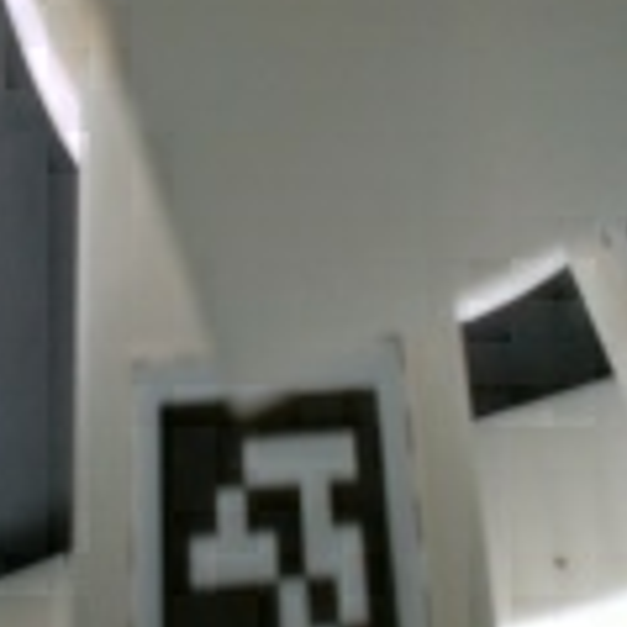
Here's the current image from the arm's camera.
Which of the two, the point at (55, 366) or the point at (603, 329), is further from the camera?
the point at (55, 366)
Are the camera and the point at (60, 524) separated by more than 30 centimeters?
no
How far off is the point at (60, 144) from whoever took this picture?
about 14.9 centimeters
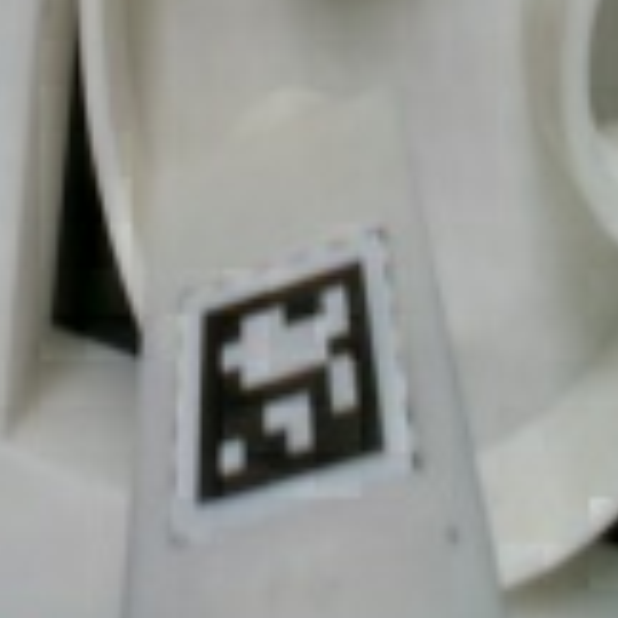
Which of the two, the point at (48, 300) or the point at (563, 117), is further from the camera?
the point at (48, 300)
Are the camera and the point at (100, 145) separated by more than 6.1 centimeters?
yes
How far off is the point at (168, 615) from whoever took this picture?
about 8.9 centimeters
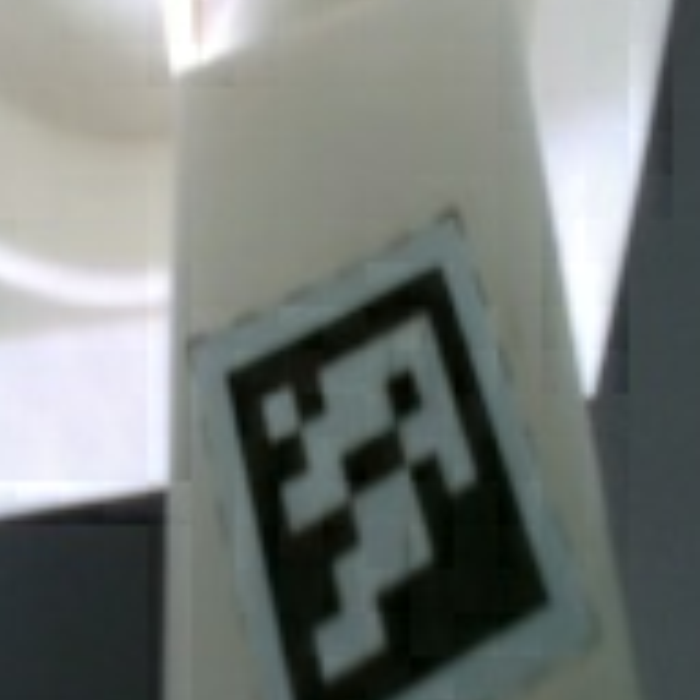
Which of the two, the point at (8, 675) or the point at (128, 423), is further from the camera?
the point at (8, 675)
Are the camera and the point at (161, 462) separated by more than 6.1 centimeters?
yes
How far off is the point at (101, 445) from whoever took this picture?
about 13.6 centimeters
